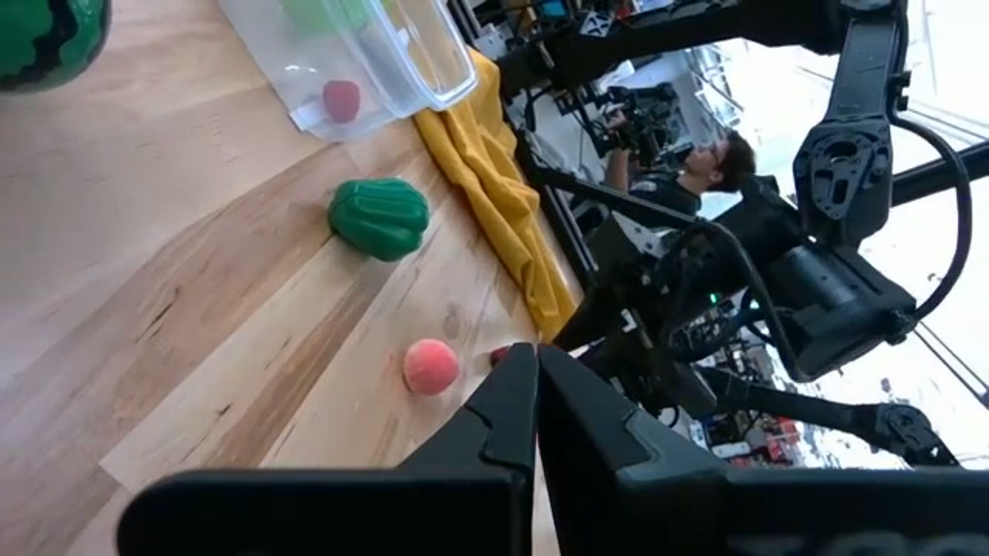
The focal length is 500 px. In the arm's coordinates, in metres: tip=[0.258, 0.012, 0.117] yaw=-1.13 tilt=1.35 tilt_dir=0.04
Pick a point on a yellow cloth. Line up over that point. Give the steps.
Yellow cloth: at (469, 138)
Going straight down, the gripper lands at: (153, 492)
Gap right in the picture ≈ 0.124 m
Gap up in the picture ≈ 0.392 m
Picture right, in the arm's axes = (cos(yaw), sin(yaw)) = (cos(-1.13), sin(-1.13)) = (0.427, -0.904)
Picture up, in the arm's axes = (-sin(yaw), cos(yaw)) = (0.904, 0.427)
Move = gap right * picture right + gap up * picture up = 0.124 * (0.427, -0.904) + 0.392 * (0.904, 0.427) = (0.407, 0.055) m
Goal = tip + move = (0.258, 0.012) + (0.407, 0.055) = (0.665, 0.067) m
Length of the move = sqrt(0.407^2 + 0.055^2) = 0.411 m
Already lined up (within 0.02 m)? 0.411 >= 0.02, so no
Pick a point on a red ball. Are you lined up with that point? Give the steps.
Red ball: at (430, 369)
Going straight down, the gripper lands at: (153, 492)
Gap right in the picture ≈ 0.113 m
Gap up in the picture ≈ 0.109 m
Picture right, in the arm's axes = (cos(yaw), sin(yaw)) = (cos(-1.13), sin(-1.13)) = (0.427, -0.904)
Picture up, in the arm's axes = (-sin(yaw), cos(yaw)) = (0.904, 0.427)
Move = gap right * picture right + gap up * picture up = 0.113 * (0.427, -0.904) + 0.109 * (0.904, 0.427) = (0.147, -0.056) m
Goal = tip + move = (0.258, 0.012) + (0.147, -0.056) = (0.405, -0.044) m
Length of the move = sqrt(0.147^2 + (-0.056)^2) = 0.157 m
Lined up (within 0.02 m)? 0.157 >= 0.02, so no
